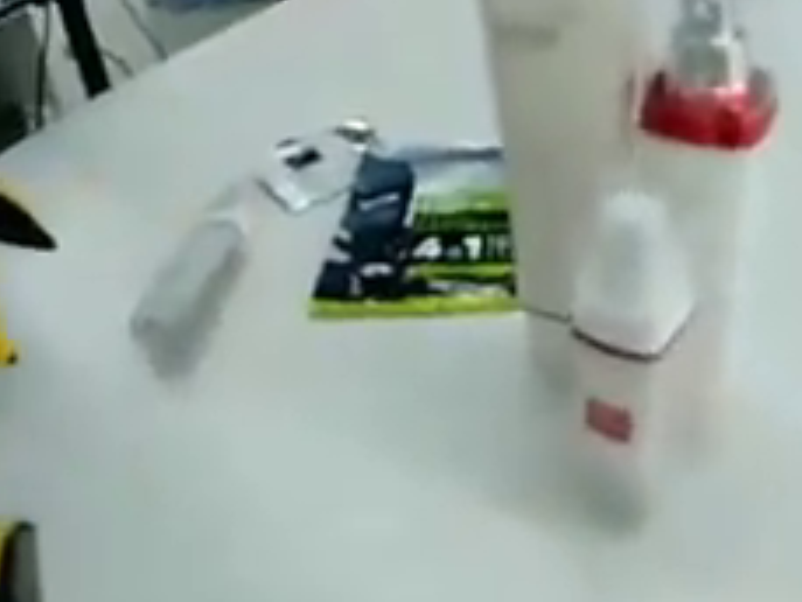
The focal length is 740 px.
the small white bottle at (632, 288)_width: 1.1 inches.
